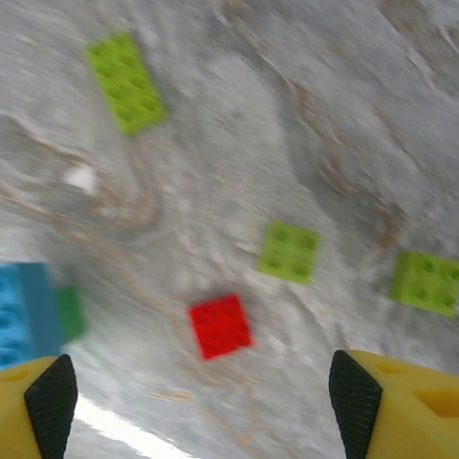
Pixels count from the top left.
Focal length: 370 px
After swapping the blue brick at column 1, row 306 with the red lego brick at column 220, row 325, is the red lego brick at column 220, row 325 on the left or right side of the blue brick at column 1, row 306, as seen by the camera?
left
Suppose one were moved onto the camera's line of sight to the other, both keeping their distances. Which of the lime-green brick at column 114, row 57 or the blue brick at column 1, row 306 would be blocked?
the lime-green brick
Which of the lime-green brick at column 114, row 57 or the red lego brick at column 220, row 325 survives longer if the picture is cropped downward from its top?
the red lego brick
Reading the image from right to left, which do you come to first, the lime-green brick at column 114, row 57 or the red lego brick at column 220, row 325?
the red lego brick
To move the view from the blue brick at column 1, row 306 over to the lime-green brick at column 114, row 57, should the frame pan right or left?
right
Flicking between left and right images of a stereo camera here, which would appear to jump less: the blue brick at column 1, row 306 or the lime-green brick at column 114, row 57?
the lime-green brick
